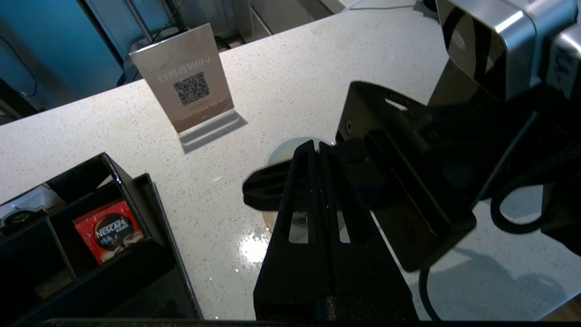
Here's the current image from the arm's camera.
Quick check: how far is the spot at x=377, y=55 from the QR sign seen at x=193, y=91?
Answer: 355 mm
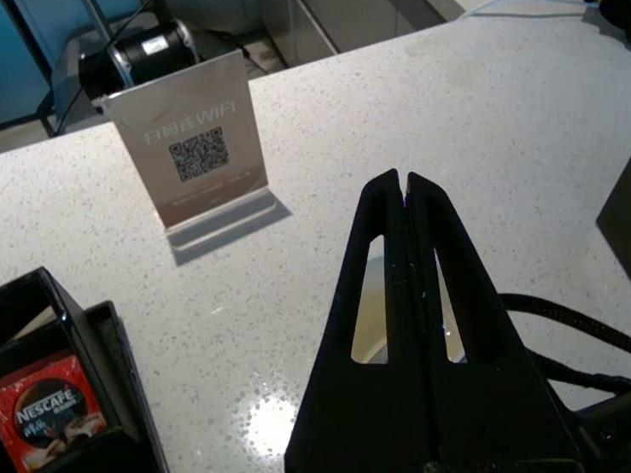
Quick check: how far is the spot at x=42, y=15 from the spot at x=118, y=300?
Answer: 1530 mm
